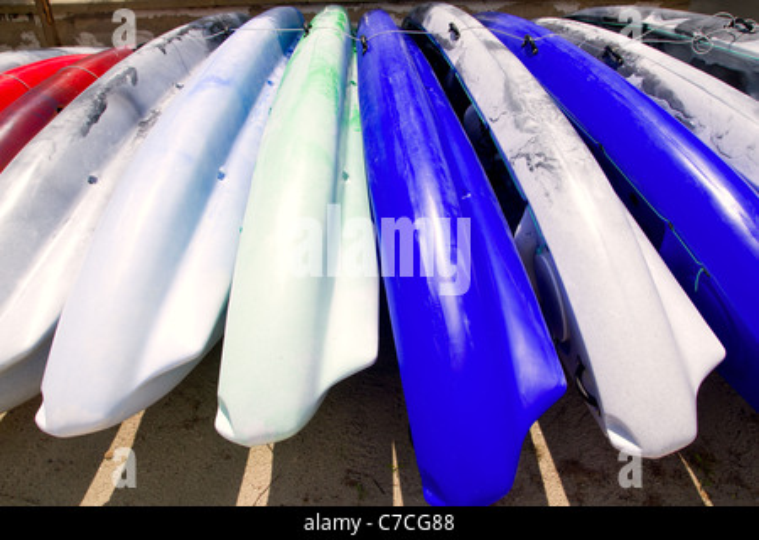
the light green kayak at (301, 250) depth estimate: 2.2 m
